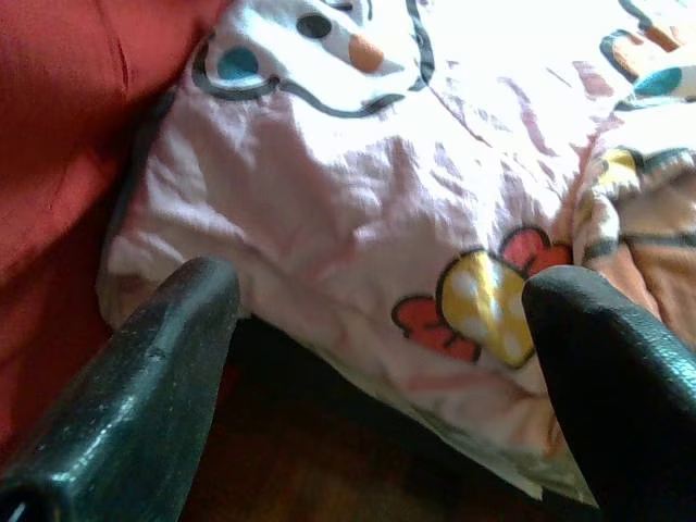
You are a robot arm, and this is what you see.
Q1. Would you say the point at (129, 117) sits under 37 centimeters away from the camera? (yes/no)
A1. Yes

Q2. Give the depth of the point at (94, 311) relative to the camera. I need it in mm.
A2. 349

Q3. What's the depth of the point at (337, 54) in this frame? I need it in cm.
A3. 29.9

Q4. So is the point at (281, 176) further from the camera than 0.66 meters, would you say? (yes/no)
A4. No

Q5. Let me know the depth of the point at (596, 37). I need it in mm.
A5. 385

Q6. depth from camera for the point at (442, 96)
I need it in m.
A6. 0.299

